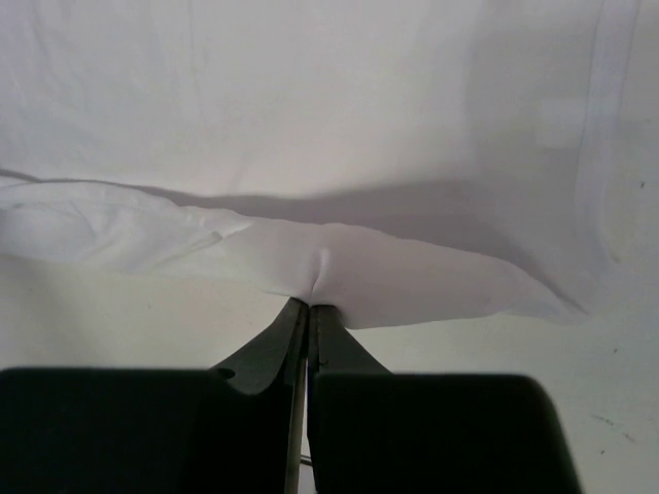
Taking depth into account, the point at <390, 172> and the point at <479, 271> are 86 mm apart.
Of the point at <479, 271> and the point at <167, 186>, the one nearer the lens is the point at <479, 271>.
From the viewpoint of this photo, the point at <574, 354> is 272 mm away.
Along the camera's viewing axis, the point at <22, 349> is 608 mm out.
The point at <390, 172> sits 253 mm from the camera.
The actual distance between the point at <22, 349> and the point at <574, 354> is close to 724 mm.
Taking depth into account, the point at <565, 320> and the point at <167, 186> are 309 mm apart.
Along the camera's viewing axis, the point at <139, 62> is 275 mm out.
